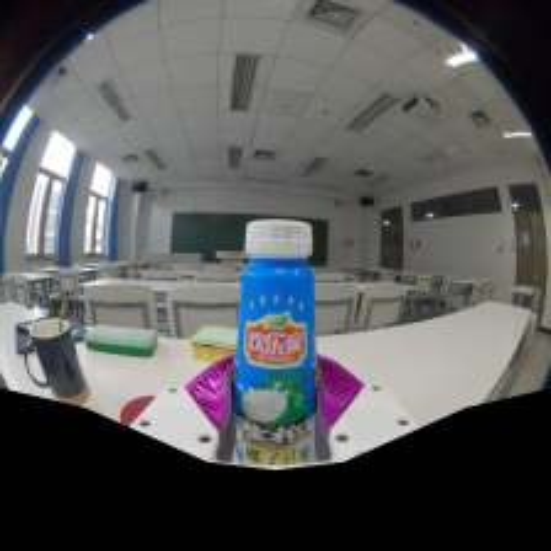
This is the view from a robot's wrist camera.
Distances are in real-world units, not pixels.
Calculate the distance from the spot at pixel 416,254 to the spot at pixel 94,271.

697.6 cm

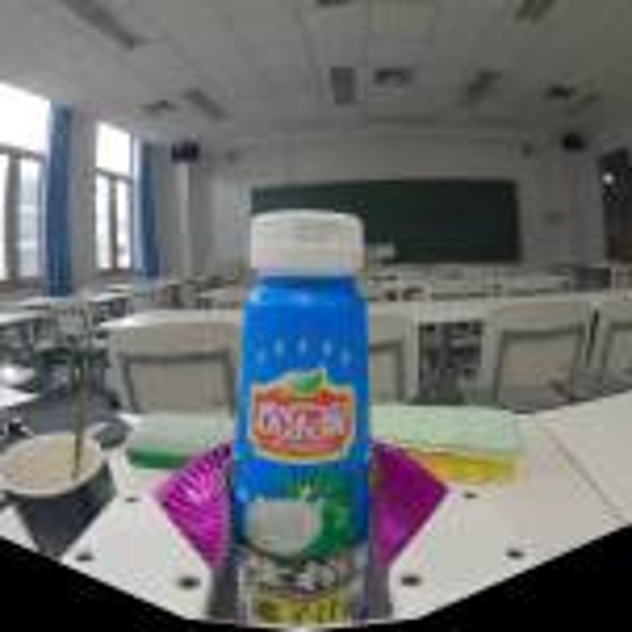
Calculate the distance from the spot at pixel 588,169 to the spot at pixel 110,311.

761.0 cm

